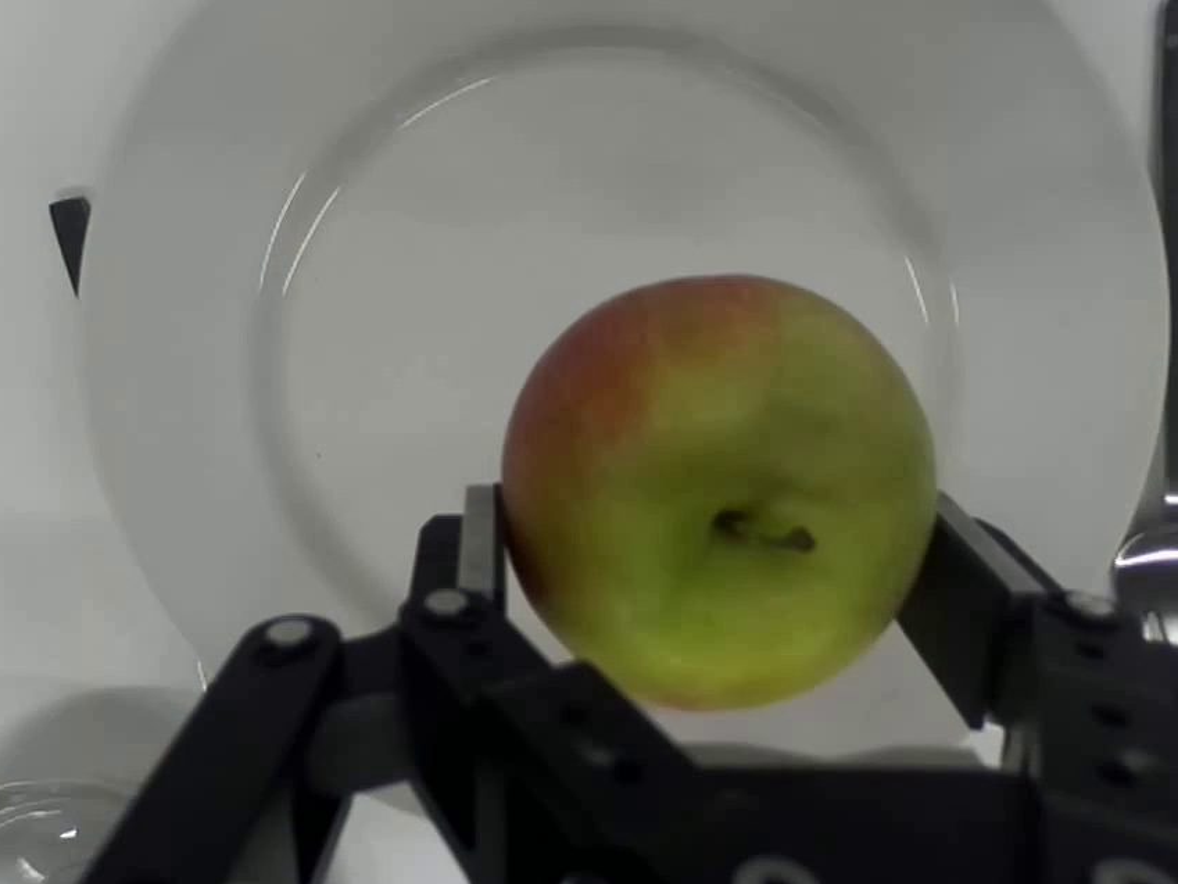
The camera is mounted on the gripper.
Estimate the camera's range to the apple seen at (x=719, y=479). 0.133 meters.
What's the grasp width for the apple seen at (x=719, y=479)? 0.064 meters.
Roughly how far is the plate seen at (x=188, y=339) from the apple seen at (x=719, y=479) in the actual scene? 0.162 meters.
